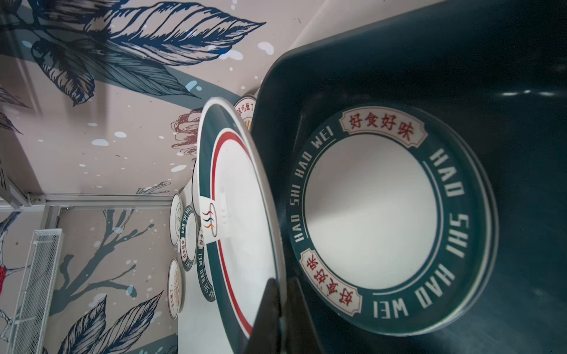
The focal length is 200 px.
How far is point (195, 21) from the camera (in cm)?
28.5
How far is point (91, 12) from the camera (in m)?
0.255
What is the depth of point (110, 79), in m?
0.340
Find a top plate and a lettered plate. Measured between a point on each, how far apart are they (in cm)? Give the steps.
Top plate: pixel (239, 220), depth ≈ 16.6 cm
Lettered plate: pixel (392, 219), depth ≈ 15.3 cm
Gap across the image ≈ 12.1 cm
Depth gap = 16.6 - 15.3 = 1.3 cm
Total distance = √(gap across the image² + depth gap²) = √(12.1² + 1.3²) = 12.2 cm
